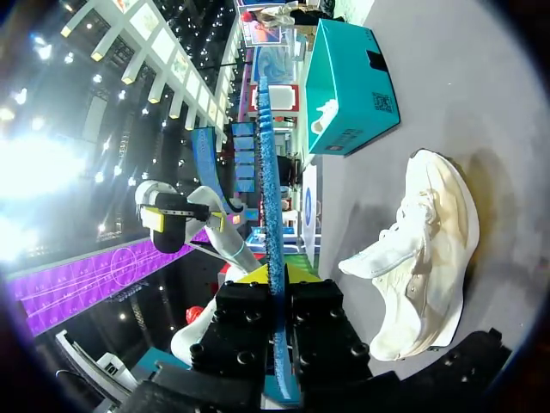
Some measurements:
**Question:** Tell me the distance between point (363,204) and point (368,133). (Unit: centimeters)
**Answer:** roughly 20.3 cm

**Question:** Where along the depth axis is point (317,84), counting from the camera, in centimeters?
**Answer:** Point (317,84) sits about 60.6 cm away.

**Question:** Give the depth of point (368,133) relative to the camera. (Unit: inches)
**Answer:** The camera is 14.8 in from point (368,133).

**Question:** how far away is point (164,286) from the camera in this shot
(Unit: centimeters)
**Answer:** About 554.0 cm.

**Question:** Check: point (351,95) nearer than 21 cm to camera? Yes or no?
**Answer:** No

